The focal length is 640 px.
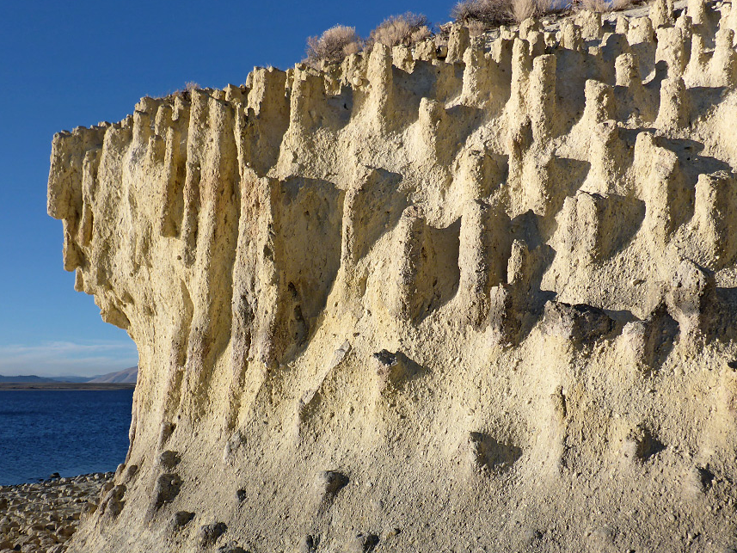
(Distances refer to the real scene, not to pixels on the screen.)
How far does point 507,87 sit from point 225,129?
3288mm

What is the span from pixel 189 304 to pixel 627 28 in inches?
241

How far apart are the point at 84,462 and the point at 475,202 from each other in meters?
27.8

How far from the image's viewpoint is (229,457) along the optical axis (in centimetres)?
665

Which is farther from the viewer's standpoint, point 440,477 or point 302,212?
point 302,212

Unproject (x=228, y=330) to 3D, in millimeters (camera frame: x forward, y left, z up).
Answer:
(7585, 1685, -652)

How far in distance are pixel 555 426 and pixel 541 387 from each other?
356 mm

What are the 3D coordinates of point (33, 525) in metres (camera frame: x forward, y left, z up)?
(10.44, 5.64, -4.20)

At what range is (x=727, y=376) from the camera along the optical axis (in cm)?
440

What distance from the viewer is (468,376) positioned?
561 centimetres

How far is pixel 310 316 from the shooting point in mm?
6916

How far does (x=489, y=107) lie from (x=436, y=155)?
0.75m

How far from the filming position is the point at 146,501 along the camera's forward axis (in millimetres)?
6934

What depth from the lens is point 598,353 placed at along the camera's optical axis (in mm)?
5028

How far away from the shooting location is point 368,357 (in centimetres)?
616

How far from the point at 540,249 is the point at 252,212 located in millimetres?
3188

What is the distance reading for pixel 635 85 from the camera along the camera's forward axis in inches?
241

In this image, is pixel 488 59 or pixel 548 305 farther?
pixel 488 59

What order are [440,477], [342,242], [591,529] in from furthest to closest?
1. [342,242]
2. [440,477]
3. [591,529]

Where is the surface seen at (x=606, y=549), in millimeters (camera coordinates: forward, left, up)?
(4278, -1610, -1845)

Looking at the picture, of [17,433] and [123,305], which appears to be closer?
[123,305]

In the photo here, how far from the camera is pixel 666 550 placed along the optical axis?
415 centimetres

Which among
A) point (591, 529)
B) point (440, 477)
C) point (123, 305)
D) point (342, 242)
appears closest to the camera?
point (591, 529)
